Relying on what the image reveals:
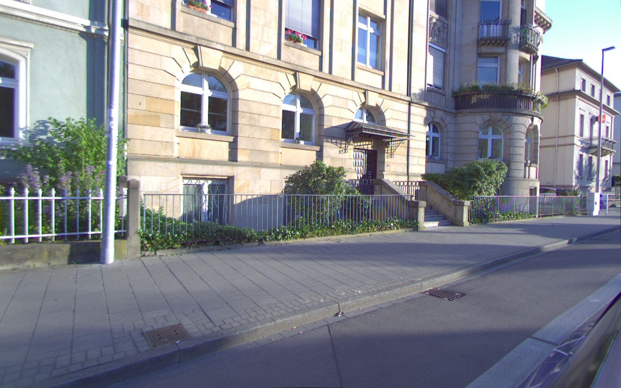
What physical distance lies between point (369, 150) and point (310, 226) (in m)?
7.74

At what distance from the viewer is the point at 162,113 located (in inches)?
364

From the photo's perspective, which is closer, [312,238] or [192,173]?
[312,238]

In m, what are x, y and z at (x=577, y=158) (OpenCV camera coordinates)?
(24.21, -2.69, 28.68)

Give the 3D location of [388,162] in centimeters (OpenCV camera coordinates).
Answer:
(379, -124, 1472)

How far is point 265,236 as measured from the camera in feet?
23.4

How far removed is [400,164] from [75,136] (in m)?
12.5

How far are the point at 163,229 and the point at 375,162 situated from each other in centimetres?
1058

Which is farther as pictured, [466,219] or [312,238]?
[466,219]

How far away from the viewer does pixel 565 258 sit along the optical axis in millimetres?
7271

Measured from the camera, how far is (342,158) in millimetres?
13144

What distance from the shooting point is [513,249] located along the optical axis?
7734 millimetres

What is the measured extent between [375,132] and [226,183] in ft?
24.0

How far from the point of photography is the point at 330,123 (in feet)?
41.8

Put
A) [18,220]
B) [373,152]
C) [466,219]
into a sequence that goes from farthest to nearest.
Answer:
1. [373,152]
2. [466,219]
3. [18,220]

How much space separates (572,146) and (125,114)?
1389 inches

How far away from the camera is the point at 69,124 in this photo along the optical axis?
806cm

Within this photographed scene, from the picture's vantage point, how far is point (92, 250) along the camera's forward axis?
525 cm

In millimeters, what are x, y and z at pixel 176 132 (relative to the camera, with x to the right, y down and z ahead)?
(-3864, -1648, 9517)

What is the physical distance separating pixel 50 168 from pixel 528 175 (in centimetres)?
2070

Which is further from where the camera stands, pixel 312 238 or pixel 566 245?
pixel 566 245

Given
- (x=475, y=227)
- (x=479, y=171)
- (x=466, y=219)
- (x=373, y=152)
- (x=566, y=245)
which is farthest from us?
(x=373, y=152)

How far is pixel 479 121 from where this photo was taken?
676 inches
